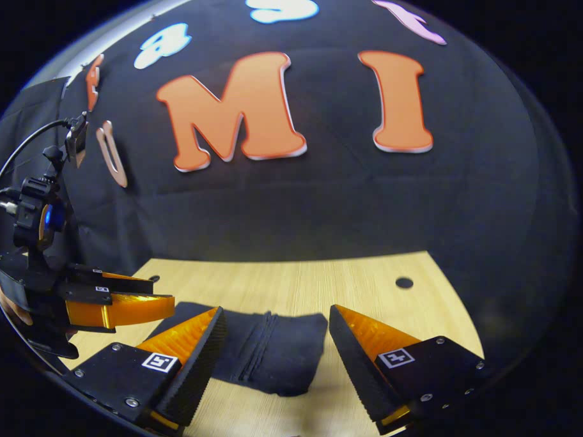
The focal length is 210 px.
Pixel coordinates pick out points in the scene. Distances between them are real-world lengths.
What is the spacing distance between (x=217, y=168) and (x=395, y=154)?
444mm

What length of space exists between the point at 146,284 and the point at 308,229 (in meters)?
0.456

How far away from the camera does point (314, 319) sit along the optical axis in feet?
1.251

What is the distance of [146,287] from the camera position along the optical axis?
185 millimetres

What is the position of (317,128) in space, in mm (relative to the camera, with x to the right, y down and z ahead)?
(61, -225, 413)

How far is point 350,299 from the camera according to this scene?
465 millimetres

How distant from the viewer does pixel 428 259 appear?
549mm

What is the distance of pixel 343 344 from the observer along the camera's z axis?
108 mm

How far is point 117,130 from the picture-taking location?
0.432 meters

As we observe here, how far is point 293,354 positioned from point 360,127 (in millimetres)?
538

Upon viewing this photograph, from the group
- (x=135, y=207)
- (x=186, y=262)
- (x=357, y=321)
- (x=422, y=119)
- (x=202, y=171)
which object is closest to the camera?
(x=357, y=321)

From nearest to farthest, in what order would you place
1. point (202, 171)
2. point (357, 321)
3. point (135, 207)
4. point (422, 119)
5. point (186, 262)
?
1. point (357, 321)
2. point (422, 119)
3. point (202, 171)
4. point (135, 207)
5. point (186, 262)

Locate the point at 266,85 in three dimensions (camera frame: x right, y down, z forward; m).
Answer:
(-0.046, -0.331, 0.360)

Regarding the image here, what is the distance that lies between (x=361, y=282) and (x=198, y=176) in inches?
21.85

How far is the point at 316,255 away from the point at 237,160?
0.397 m

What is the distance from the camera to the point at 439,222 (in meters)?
0.522

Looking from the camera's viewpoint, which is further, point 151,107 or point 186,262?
point 186,262

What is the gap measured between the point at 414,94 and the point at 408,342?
52.2cm

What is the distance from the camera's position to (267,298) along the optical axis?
0.516 metres

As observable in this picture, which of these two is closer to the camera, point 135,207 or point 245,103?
point 245,103

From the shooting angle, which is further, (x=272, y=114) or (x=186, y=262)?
(x=186, y=262)

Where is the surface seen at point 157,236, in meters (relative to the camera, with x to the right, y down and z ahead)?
(-0.512, 0.077, 0.664)

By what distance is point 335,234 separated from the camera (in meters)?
0.587
